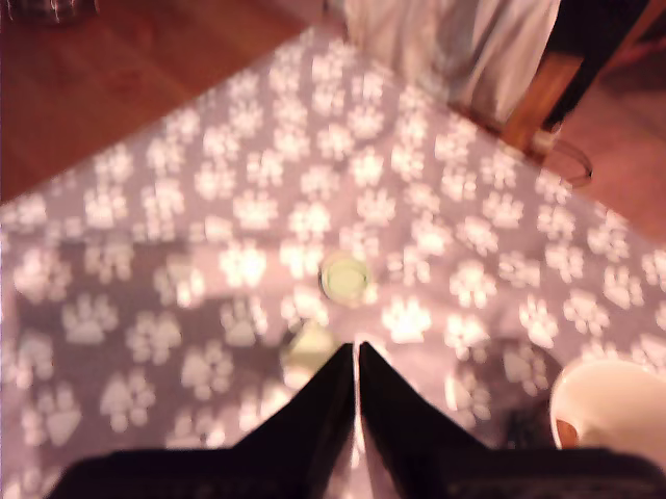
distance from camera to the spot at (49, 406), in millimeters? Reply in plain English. The spot at (49, 406) appears at a camera distance of 279 mm.
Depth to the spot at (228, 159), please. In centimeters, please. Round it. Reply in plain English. Relative to the camera, the spot at (228, 159) sits at a depth of 40 cm.
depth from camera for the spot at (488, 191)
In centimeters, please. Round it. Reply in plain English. In camera coordinates, the spot at (488, 191) has a depth of 41 cm.
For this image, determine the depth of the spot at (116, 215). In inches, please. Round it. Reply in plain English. The camera is separated from the spot at (116, 215) by 14 in.
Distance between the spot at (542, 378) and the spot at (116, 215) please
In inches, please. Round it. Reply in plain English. Straight-line distance, the spot at (542, 378) to the spot at (116, 215): 13 in.
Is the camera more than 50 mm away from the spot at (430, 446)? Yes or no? Yes.
